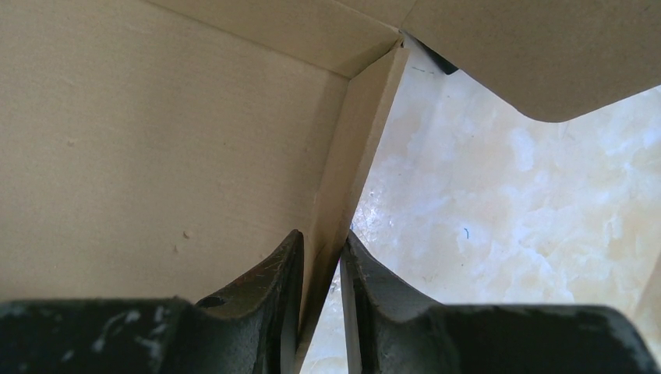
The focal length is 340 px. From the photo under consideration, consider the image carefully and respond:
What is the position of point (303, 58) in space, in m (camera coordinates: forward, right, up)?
(0.162, -0.013, 0.063)

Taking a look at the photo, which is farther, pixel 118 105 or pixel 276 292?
pixel 118 105

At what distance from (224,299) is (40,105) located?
0.155 metres

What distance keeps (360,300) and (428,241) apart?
12.0cm

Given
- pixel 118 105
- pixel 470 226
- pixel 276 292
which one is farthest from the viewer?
pixel 470 226

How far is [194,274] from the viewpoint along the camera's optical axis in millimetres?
175

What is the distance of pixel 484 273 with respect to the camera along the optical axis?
19.9 centimetres

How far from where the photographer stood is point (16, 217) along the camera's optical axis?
0.162m

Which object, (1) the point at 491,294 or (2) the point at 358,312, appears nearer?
(2) the point at 358,312

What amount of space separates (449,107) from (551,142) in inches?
2.58

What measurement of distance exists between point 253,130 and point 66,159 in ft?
0.297

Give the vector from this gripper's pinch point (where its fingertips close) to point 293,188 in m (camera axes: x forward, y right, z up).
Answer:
(0.026, -0.015, 0.021)

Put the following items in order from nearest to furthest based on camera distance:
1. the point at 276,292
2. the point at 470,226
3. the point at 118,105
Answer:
1. the point at 276,292
2. the point at 118,105
3. the point at 470,226

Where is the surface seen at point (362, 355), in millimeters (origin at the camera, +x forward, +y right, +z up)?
(75, 7, -37)

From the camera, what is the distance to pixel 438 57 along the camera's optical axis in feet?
0.576

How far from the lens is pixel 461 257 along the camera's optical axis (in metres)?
0.196

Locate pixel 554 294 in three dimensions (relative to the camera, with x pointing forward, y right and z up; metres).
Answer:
(0.206, 0.138, -0.065)

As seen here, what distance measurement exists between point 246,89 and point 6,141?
116 millimetres

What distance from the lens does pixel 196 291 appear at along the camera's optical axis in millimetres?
176

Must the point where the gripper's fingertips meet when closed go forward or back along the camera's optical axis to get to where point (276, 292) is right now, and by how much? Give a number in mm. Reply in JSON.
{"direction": "back", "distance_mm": 68}

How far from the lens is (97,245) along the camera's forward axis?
6.54 inches

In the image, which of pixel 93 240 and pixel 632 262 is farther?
pixel 632 262

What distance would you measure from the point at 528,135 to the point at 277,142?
0.462 ft

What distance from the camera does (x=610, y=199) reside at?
20.2 cm

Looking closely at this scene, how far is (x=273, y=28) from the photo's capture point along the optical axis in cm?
14.4

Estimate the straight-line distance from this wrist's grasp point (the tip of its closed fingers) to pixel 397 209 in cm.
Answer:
5.7

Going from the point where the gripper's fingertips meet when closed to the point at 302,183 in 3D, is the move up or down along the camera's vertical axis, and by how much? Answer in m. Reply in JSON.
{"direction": "up", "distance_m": 0.023}
